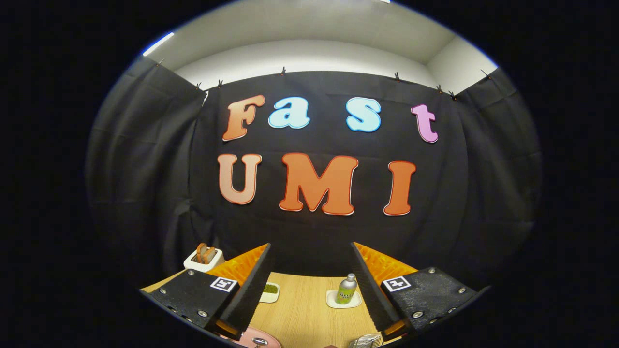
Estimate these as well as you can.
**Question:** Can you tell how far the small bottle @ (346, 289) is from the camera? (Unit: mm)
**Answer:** It's 399 mm away.

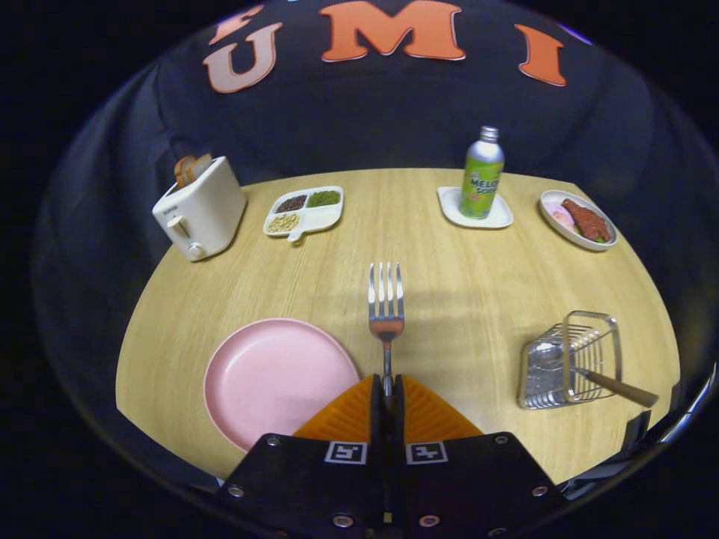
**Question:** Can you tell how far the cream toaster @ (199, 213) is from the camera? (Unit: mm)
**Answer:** It's 375 mm away.

